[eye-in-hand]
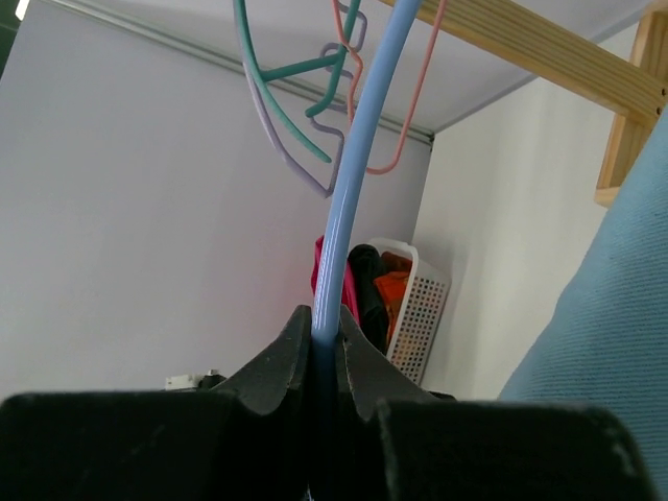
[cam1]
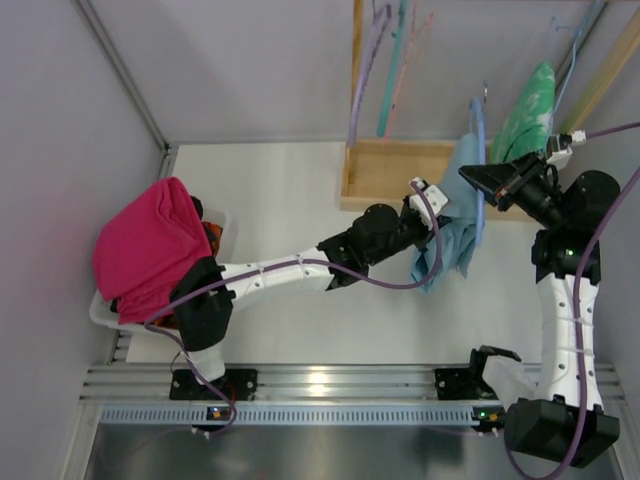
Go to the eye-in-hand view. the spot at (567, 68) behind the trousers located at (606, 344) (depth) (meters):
0.284
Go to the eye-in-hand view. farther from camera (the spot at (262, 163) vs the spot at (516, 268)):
spot at (262, 163)
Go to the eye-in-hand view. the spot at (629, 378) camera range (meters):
0.114
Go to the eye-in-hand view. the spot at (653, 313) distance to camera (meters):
0.115
